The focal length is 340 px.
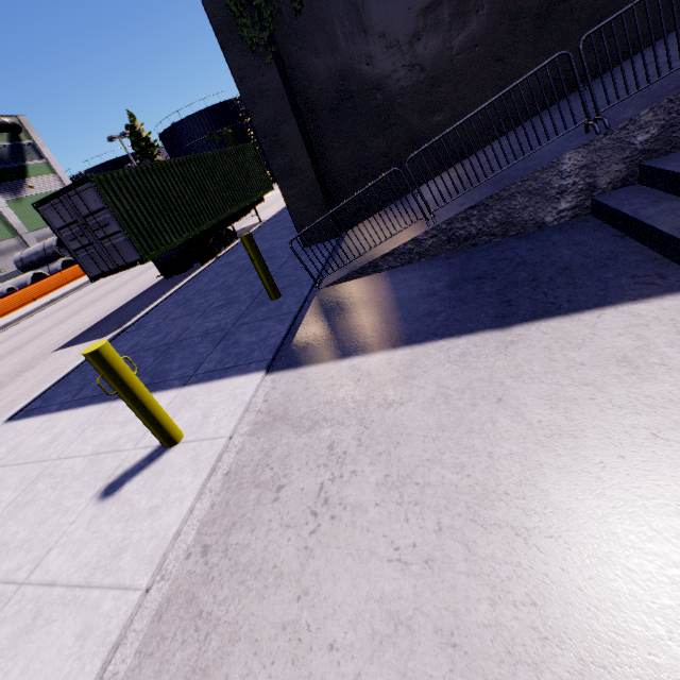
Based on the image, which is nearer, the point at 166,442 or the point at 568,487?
the point at 568,487

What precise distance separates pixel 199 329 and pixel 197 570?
4.56 metres

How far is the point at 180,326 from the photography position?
6.71m

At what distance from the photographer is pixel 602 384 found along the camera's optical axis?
2305 mm

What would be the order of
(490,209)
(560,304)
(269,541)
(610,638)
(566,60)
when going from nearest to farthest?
(610,638)
(269,541)
(560,304)
(490,209)
(566,60)

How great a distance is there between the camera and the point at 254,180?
1678 cm

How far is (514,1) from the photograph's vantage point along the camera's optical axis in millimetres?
5984

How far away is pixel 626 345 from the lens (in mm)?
2506

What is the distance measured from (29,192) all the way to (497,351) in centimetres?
4698

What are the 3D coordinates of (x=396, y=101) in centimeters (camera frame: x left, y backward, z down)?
(-118, -705, -494)

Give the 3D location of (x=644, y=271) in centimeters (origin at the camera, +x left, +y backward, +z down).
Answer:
(-282, -315, -64)

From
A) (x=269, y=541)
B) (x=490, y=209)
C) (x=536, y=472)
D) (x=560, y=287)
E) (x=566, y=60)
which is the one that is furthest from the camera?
(x=566, y=60)

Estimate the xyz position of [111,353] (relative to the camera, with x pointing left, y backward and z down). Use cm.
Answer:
(197, -292, 11)

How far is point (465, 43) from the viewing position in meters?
6.38

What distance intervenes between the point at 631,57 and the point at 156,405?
248 inches

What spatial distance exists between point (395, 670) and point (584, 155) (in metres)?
5.37

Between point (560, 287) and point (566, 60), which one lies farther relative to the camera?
point (566, 60)

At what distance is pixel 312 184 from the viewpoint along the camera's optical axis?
7.74m

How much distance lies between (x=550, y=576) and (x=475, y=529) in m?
0.37

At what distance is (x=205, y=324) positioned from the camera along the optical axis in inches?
247

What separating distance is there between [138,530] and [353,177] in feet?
25.4

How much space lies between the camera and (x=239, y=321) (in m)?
5.76

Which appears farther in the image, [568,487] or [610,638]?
[568,487]
